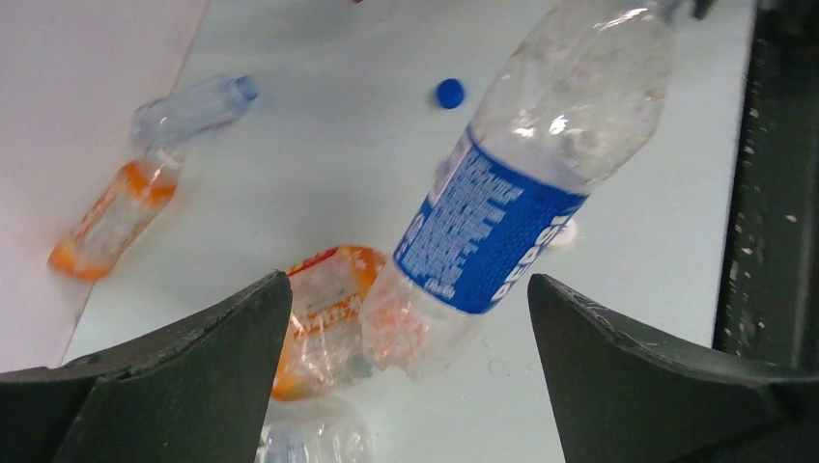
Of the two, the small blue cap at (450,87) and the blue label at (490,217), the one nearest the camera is the blue label.
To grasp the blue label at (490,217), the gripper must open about 2.2in.
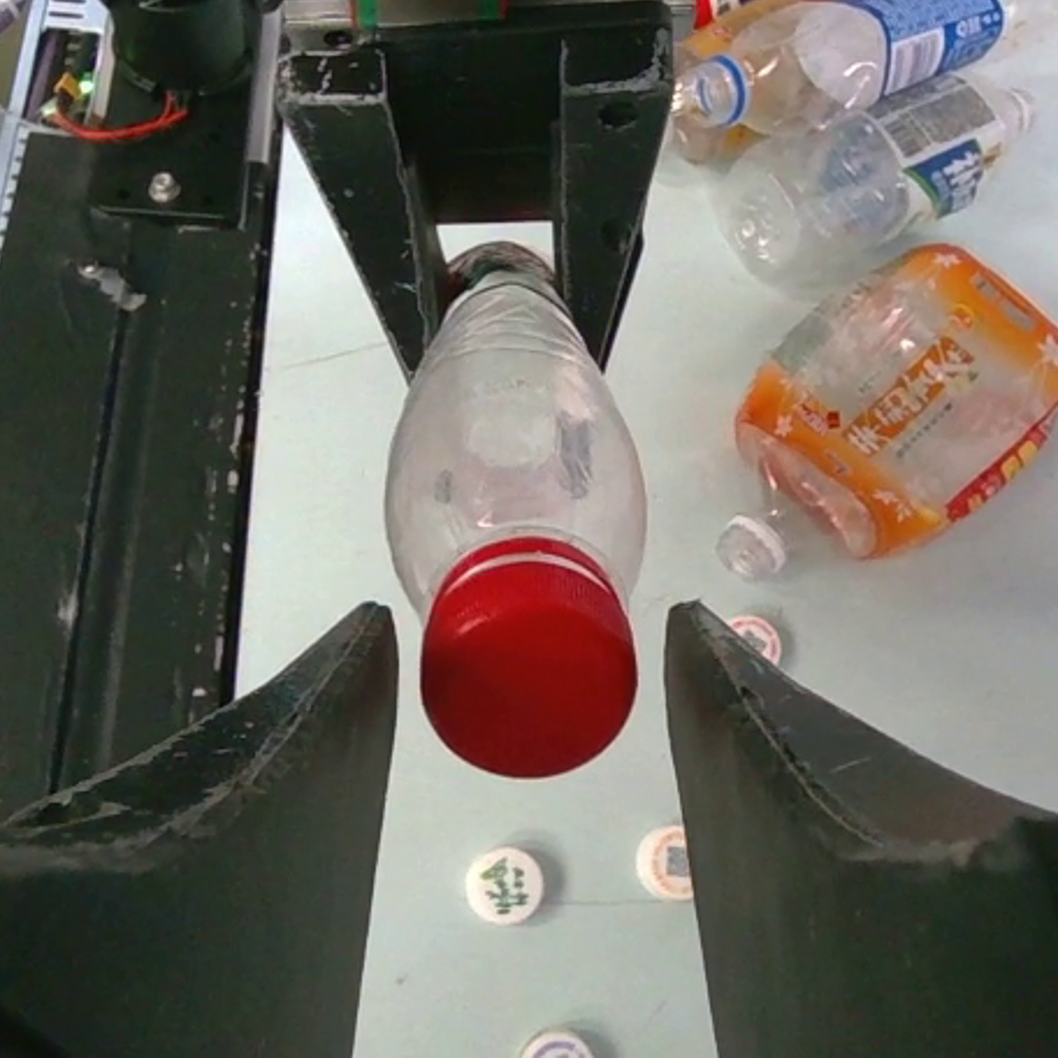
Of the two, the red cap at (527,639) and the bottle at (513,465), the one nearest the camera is the red cap.
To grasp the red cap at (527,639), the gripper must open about 1.1in.
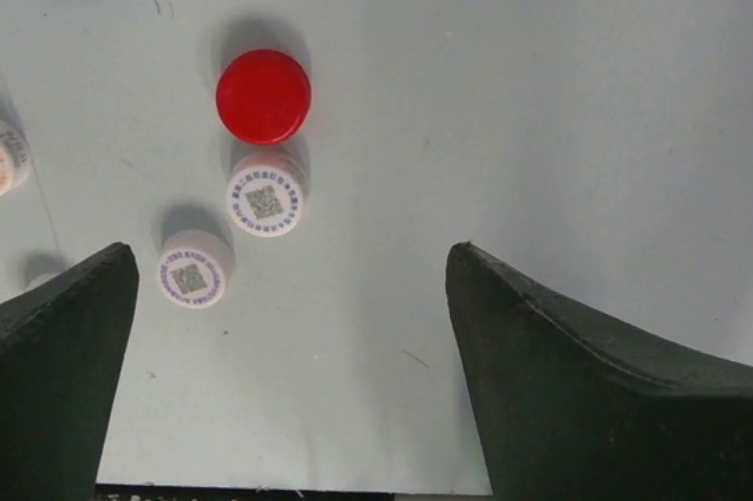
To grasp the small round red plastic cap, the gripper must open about 1.2in.
